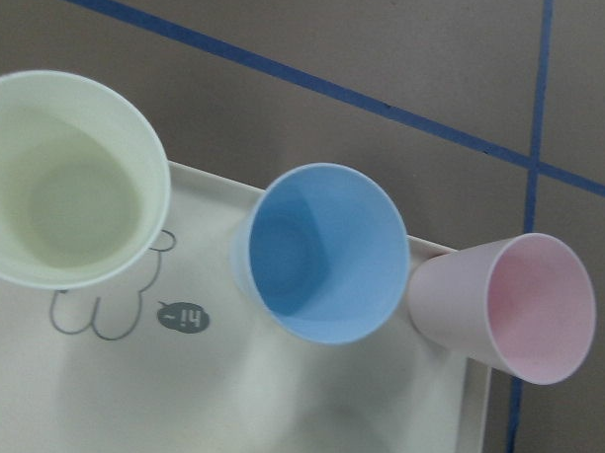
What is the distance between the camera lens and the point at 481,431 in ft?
0.980

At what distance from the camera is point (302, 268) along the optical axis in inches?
10.84

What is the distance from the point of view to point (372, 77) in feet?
1.030

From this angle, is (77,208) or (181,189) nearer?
(77,208)

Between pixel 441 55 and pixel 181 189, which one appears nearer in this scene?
pixel 181 189

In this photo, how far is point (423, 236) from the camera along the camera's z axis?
315 millimetres

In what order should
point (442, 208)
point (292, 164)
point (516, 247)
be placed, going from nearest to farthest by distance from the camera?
1. point (516, 247)
2. point (292, 164)
3. point (442, 208)

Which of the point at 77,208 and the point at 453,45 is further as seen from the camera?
the point at 453,45

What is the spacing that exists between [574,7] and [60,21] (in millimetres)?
404

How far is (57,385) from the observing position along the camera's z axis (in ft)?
0.745

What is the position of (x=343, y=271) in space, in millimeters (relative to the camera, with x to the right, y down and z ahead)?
(22, 25, 250)

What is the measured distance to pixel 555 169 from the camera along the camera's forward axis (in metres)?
0.368

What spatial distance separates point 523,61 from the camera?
36.7 centimetres

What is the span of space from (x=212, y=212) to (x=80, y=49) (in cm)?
11.2

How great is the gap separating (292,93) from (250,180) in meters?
0.064

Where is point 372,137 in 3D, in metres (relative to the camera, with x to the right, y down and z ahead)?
(0.047, -0.060, 0.309)

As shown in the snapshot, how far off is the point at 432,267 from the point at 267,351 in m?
0.112

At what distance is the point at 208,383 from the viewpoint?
25.3 cm

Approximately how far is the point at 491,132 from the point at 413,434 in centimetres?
22.3

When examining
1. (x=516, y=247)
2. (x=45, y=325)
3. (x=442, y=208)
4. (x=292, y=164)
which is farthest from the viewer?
(x=442, y=208)

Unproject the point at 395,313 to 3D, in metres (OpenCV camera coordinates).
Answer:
(0.060, 0.056, 0.297)

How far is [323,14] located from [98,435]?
28.3 cm

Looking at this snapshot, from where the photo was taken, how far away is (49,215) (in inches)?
9.16
